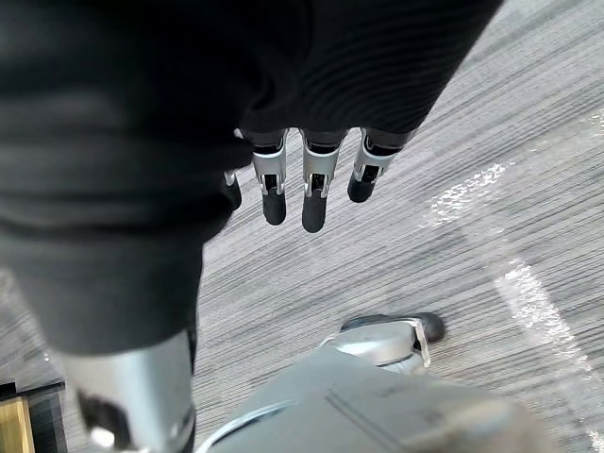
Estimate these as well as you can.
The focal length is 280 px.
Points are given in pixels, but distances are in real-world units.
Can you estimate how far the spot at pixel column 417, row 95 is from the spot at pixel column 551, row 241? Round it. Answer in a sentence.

I'd say 20 inches.

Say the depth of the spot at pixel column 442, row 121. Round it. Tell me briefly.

Around 20 inches.

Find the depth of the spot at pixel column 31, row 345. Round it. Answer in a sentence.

It's 36 inches away.

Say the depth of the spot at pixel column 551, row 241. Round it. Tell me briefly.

Looks like 17 inches.

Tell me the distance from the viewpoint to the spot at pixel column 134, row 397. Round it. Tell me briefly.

2 inches from the camera.

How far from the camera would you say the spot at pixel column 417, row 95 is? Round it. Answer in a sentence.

That's 3 inches.

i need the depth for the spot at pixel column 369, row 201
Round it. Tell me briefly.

21 inches.

